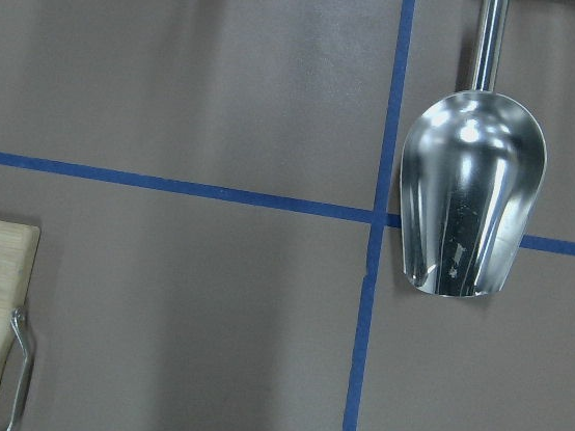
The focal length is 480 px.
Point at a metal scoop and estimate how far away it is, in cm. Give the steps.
Position in the image: (473, 161)
Edge pixels: (425, 112), (545, 152)
Size in the image = sqrt((545 - 425)^2 + (152 - 112)^2) = 126 px
Actual size: about 8.5 cm
Distance from the camera = focal length * actual size / size in the image = 480 * 8.5 / 126 = 32.4 cm
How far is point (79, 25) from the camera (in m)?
0.40
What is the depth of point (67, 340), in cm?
36.8
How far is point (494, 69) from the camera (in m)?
0.34
